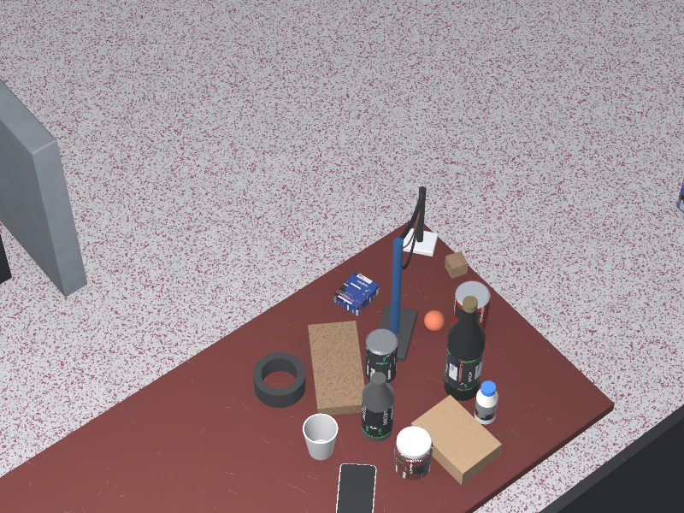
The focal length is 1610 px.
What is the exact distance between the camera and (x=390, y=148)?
4.647 m

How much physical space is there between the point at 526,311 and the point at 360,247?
490 millimetres

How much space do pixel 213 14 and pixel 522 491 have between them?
6.143 ft

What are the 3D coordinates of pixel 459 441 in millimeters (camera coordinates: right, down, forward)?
(239, 376, 3278)

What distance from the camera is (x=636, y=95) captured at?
15.660ft

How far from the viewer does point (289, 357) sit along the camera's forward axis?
3403mm

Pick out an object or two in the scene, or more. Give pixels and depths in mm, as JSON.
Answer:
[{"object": "block", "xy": [456, 264], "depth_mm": 3567}, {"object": "box", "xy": [336, 368], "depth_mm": 3406}]

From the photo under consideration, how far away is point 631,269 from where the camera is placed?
4.376 metres

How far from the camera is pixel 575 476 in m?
3.984

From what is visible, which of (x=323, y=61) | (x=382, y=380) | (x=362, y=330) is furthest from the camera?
(x=323, y=61)

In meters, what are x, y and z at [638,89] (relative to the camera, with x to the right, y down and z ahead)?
(0.879, -0.496, 4.788)

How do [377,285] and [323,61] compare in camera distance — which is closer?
[377,285]

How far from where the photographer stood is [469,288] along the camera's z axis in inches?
135.28

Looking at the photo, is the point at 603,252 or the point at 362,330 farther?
the point at 603,252

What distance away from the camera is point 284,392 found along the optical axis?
10.993ft

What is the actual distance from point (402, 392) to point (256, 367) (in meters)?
0.311

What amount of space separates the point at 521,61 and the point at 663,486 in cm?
201.3

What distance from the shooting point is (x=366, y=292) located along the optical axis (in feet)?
11.580
